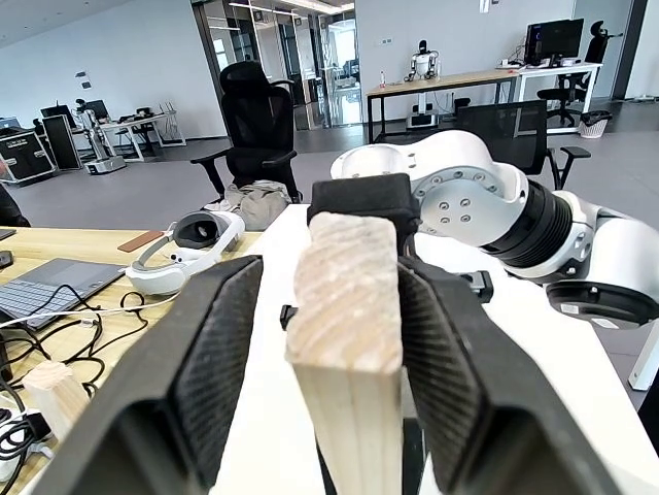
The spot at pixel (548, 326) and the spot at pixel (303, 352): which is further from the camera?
The spot at pixel (548, 326)
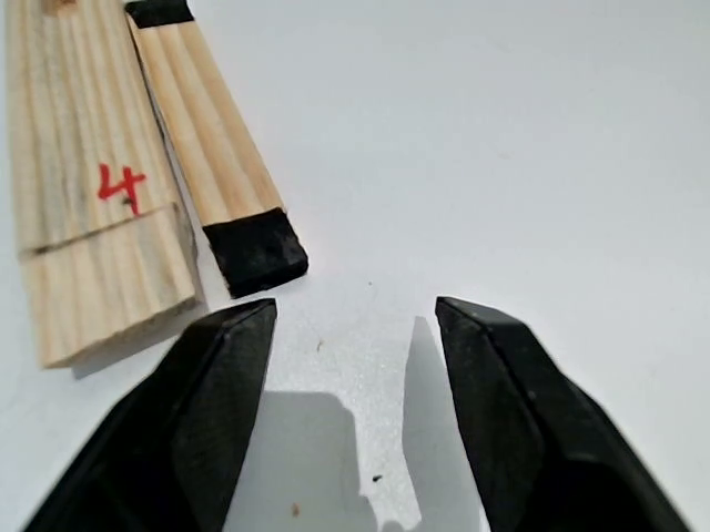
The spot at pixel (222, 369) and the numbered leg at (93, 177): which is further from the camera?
The numbered leg at (93, 177)
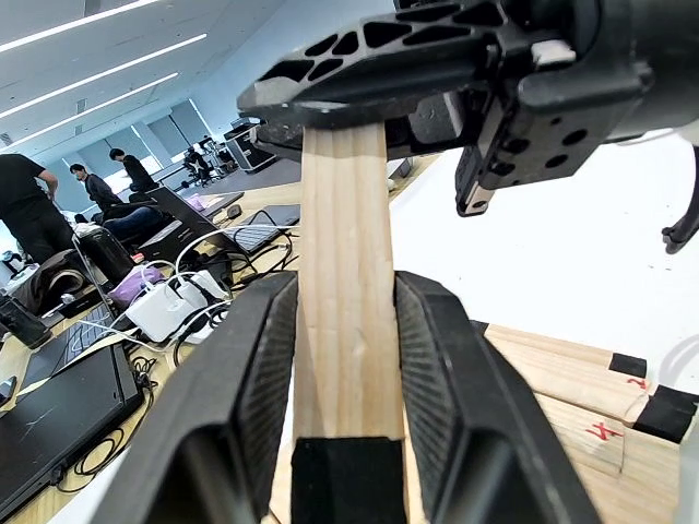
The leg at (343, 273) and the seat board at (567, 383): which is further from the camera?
The seat board
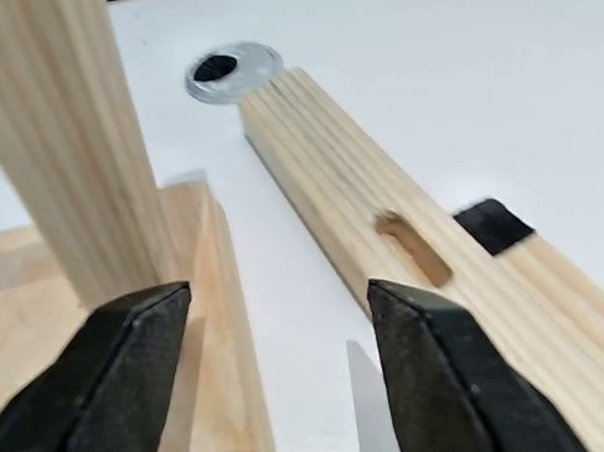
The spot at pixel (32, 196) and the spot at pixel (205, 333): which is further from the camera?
The spot at pixel (205, 333)
